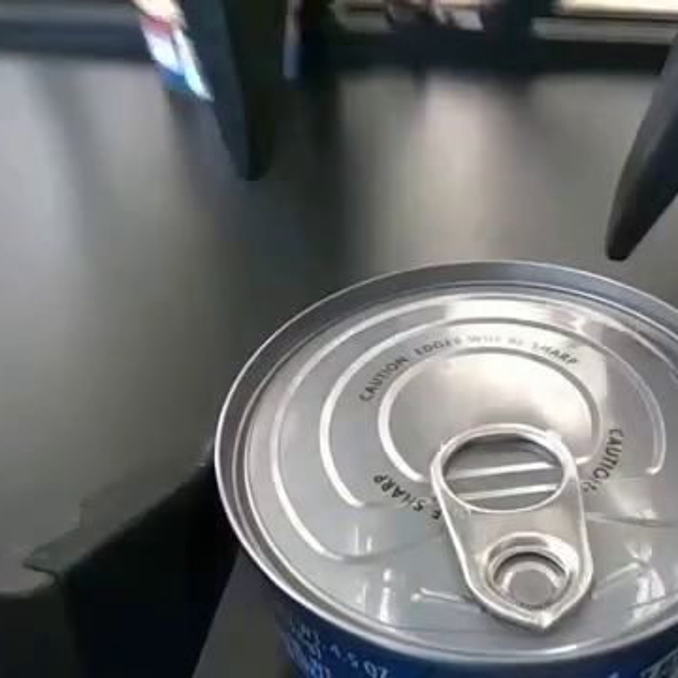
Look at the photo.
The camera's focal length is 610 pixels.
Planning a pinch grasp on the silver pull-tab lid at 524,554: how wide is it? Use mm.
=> 18
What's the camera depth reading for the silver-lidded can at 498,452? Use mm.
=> 88
